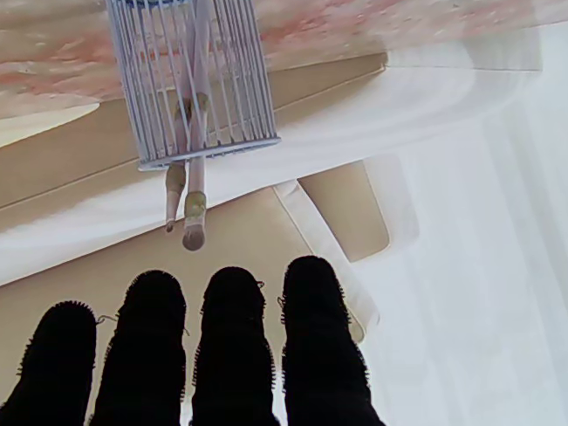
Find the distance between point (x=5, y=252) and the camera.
48.1 cm.
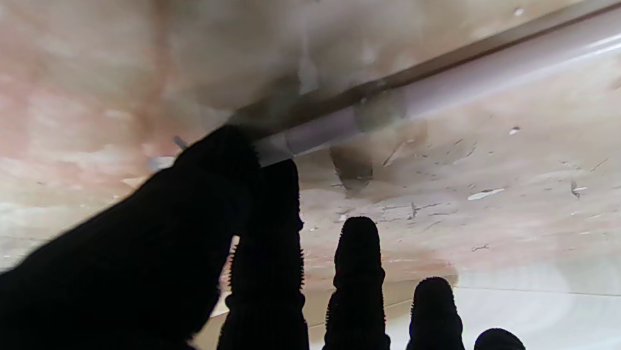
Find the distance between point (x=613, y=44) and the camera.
7.1 cm.
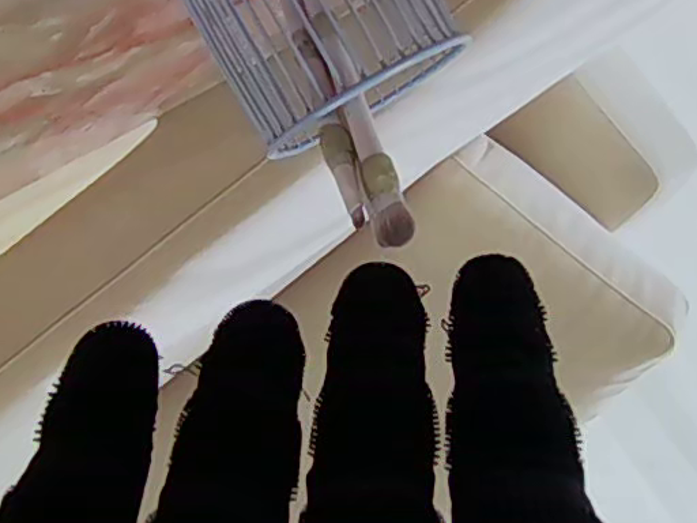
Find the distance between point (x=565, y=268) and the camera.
57.8 cm.
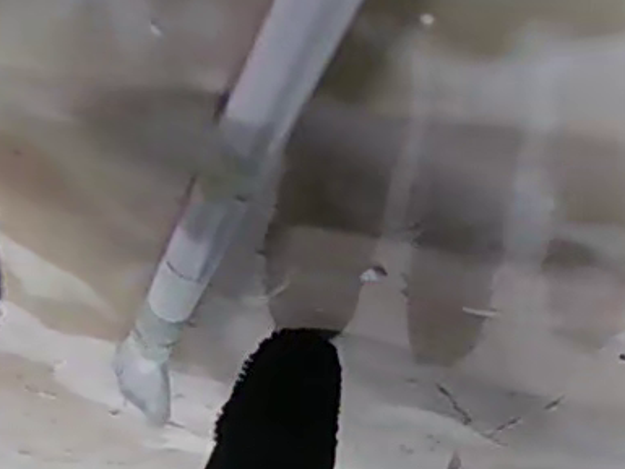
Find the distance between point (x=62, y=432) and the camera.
23.3 cm.
